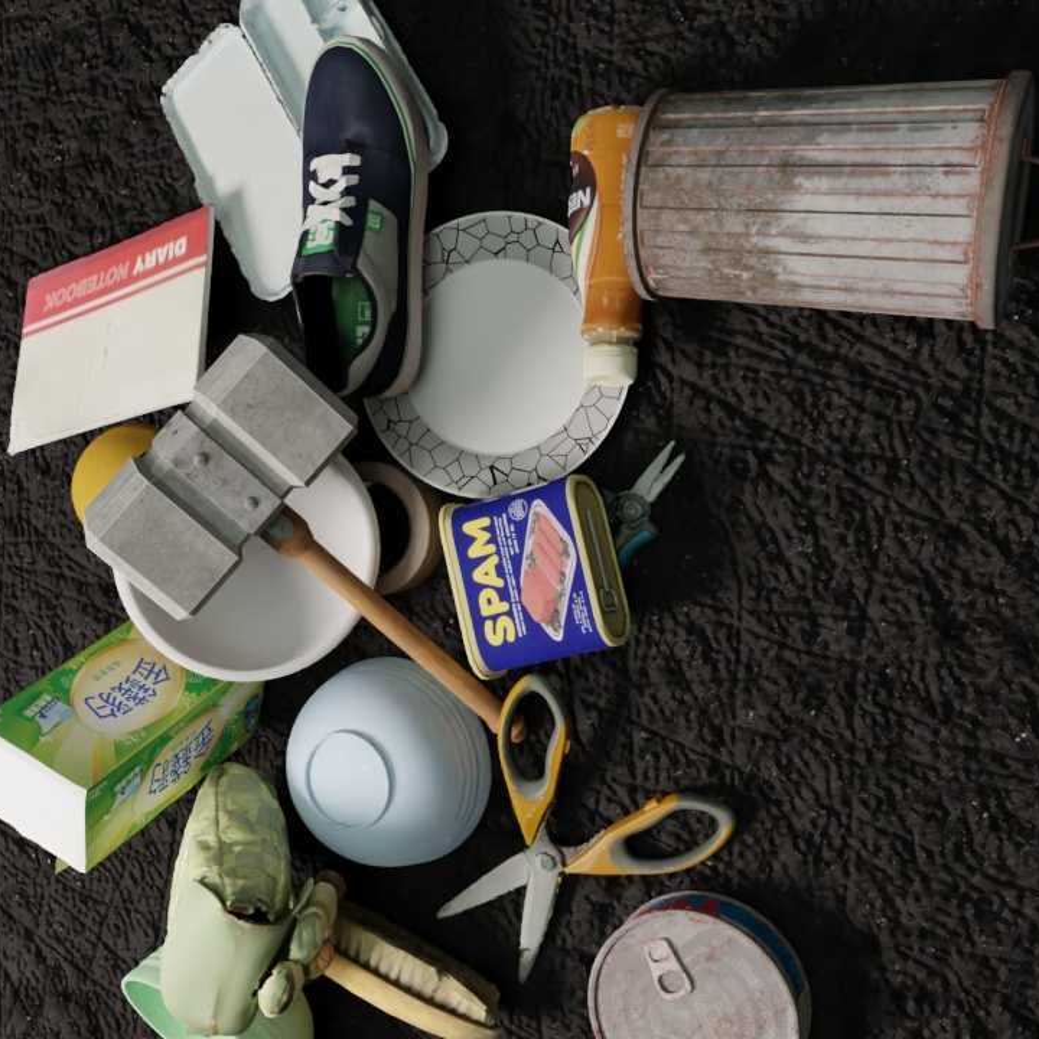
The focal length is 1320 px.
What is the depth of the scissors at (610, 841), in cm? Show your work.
Edge pixels: (507, 697), (722, 848)
True span across the view ≈ 17.2 cm
Span in the image = sqrt((722 - 507)^2 + (848 - 697)^2) = 263 px
Distance = focal length * true span / span in the image = 1320 * 17.2 / 263 = 86.3 cm
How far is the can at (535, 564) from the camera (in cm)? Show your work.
Edge pixels: (517, 492), (558, 660)
True span across the view ≈ 11.0 cm
Span in the image = sqrt((558 - 517)^2 + (660 - 492)^2) = 173 px
Distance = focal length * true span / span in the image = 1320 * 11.0 / 173 = 83.9 cm
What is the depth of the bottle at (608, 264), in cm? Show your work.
Edge pixels: (602, 107), (606, 386)
True span across the view ≈ 17.3 cm
Span in the image = sqrt((606 - 602)^2 + (386 - 107)^2) = 279 px
Distance = focal length * true span / span in the image = 1320 * 17.3 / 279 = 81.8 cm
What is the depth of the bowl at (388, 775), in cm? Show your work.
Edge pixels: (390, 657), (392, 868)
True span across the view ≈ 14.5 cm
Span in the image = sqrt((392 - 390)^2 + (868 - 657)^2) = 211 px
Distance = focal length * true span / span in the image = 1320 * 14.5 / 211 = 90.7 cm
